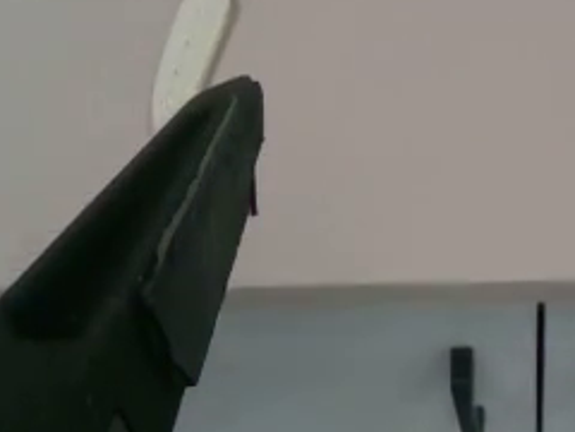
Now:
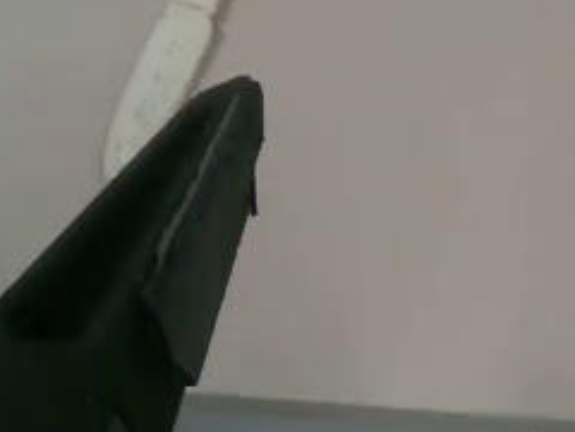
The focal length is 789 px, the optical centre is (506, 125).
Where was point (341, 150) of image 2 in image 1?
[355, 93]
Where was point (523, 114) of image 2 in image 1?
[515, 51]
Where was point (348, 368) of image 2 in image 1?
[376, 266]
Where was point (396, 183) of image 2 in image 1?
[406, 117]
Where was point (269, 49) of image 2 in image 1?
[284, 14]
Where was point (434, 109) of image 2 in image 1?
[436, 53]
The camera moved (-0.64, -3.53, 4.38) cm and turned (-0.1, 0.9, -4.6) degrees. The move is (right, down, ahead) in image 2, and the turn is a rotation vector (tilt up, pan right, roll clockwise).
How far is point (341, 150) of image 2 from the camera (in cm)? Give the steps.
Same point in image 1: (355, 93)
Lens distortion: small
With the camera's turn undone = (355, 93) rotated by (0.1, -0.9, 4.6) degrees = (345, 79)
Shift in y = 79 - 150 = -71 px
Pixels from centre = 79 - 125 = -46 px
Depth = (focal length × move down - pixels from centre × move ahead) / shift = (789 × (-3.53) - (-46) × 4.38) / (-71) = (-2785.17 - (-201.48)) / (-71) = -2583.69 / (-71) = 36.4 cm
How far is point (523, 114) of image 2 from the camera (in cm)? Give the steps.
Same point in image 1: (515, 51)
Lens distortion: small
With the camera's turn undone = (515, 51) rotated by (0.1, -0.9, 4.6) degrees = (509, 50)
Shift in y = 50 - 114 = -64 px
Pixels from centre = 50 - 125 = -75 px
Depth = (focal length × move down - pixels from centre × move ahead) / shift = (789 × (-3.53) - (-75) × 4.38) / (-64) = (-2785.17 - (-328.5)) / (-64) = -2456.67 / (-64) = 38.4 cm
